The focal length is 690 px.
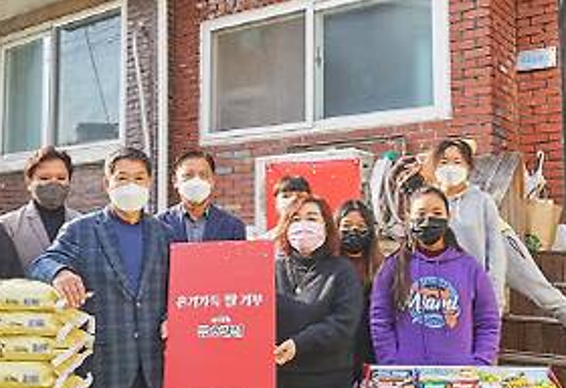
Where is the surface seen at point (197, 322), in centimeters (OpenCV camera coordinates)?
(-30, 44, 236)

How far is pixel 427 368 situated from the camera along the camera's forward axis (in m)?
2.51

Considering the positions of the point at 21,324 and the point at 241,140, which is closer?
the point at 21,324

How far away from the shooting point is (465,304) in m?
2.99

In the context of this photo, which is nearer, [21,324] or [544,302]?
[21,324]

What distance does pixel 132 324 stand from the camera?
107 inches

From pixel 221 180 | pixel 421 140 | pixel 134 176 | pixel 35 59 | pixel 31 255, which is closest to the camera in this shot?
pixel 134 176

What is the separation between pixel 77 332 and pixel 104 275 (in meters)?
0.28

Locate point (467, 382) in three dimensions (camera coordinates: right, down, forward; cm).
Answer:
(61, 63, 239)

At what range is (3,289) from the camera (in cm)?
233

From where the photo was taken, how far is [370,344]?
10.3ft

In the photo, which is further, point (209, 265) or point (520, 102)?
point (520, 102)

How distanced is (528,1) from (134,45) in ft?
12.1

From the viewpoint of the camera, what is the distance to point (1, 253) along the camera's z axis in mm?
3048

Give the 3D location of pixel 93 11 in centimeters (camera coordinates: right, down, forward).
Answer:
(-212, -204, 752)

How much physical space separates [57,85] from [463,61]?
4.78 metres

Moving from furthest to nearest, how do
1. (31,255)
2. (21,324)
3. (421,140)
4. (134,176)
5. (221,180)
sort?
(221,180), (421,140), (31,255), (134,176), (21,324)

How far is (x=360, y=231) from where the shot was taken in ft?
10.4

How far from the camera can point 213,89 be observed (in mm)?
6733

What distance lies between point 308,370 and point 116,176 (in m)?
1.11

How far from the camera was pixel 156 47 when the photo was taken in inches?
268

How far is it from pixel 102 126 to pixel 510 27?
167 inches

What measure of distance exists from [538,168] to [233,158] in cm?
256
